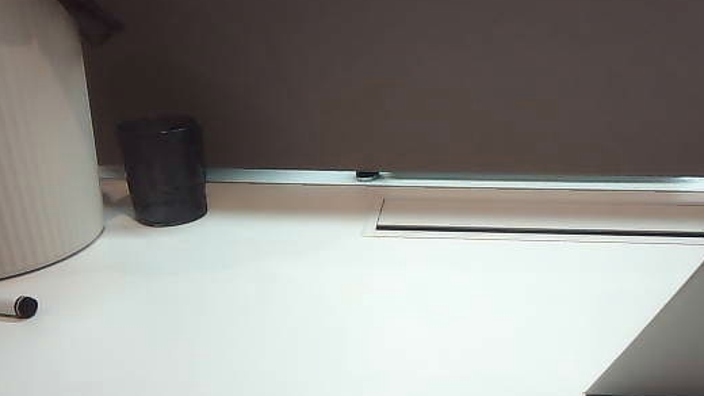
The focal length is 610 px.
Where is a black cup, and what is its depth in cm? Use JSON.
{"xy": [163, 171], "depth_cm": 62.2}
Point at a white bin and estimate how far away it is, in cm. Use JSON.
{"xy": [27, 120], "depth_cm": 50.1}
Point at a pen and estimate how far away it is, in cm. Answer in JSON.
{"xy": [0, 305], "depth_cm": 47.0}
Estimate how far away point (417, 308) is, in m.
0.49
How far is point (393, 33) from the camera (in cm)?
67.0
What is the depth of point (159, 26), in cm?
68.2
